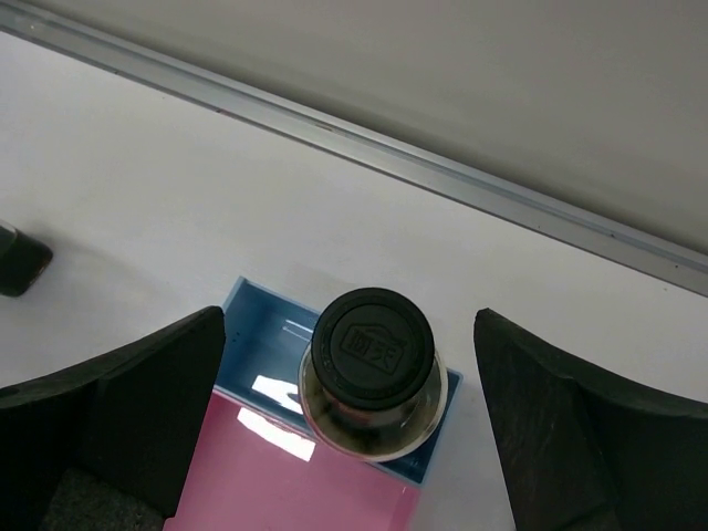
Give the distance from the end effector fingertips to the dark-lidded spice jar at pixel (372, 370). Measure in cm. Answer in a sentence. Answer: I estimate 4.4 cm.
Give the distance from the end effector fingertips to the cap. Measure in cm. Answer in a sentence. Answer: I estimate 4.2 cm.
